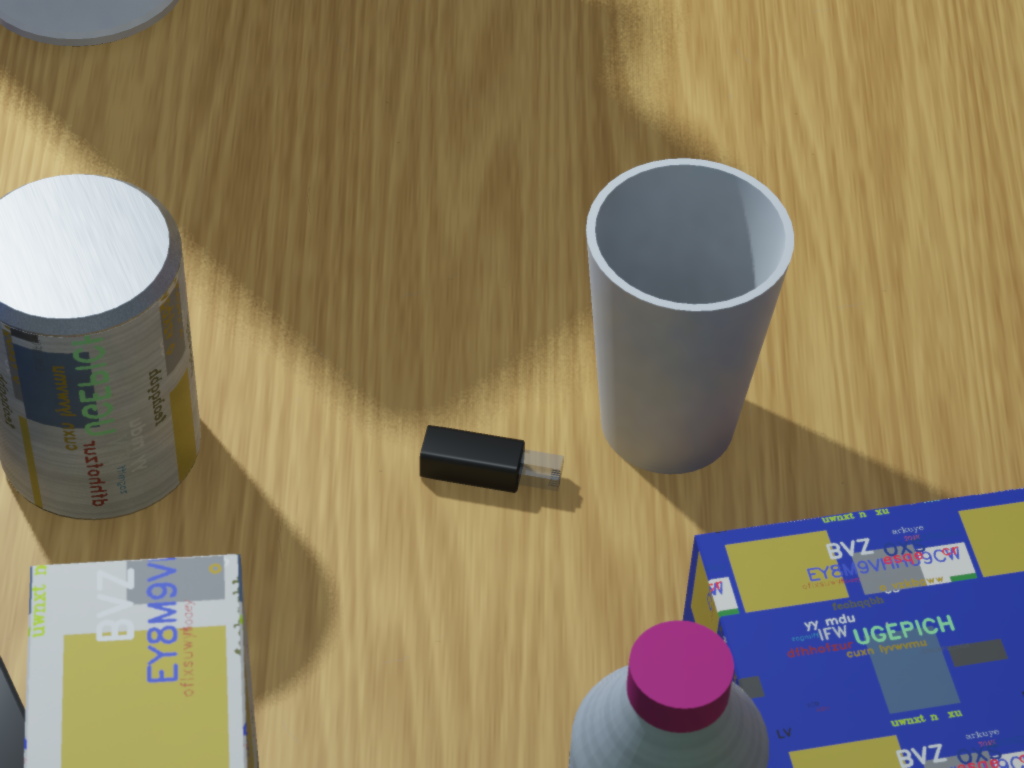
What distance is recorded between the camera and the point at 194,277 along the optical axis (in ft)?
3.321

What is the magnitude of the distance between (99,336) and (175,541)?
105 mm

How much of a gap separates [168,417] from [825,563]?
235 mm

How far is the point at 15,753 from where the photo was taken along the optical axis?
2.831 feet

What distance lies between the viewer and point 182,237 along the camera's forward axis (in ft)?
3.365

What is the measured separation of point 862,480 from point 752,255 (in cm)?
9.8

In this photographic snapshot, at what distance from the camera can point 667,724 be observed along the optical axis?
0.737m

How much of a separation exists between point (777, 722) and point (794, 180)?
0.986ft

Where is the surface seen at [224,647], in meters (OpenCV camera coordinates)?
(-0.079, 0.072, 0.710)

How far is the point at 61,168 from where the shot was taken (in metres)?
1.048

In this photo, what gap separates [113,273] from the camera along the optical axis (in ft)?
2.837

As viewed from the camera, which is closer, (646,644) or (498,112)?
(646,644)

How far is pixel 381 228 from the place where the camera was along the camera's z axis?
1.032 m

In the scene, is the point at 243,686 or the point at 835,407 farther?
the point at 835,407

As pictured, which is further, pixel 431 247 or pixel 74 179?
pixel 431 247

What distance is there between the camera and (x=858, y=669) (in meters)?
0.839

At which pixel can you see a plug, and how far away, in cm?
[486,461], 94.0 cm

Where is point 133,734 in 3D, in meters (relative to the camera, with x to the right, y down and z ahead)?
(-0.101, 0.094, 0.692)
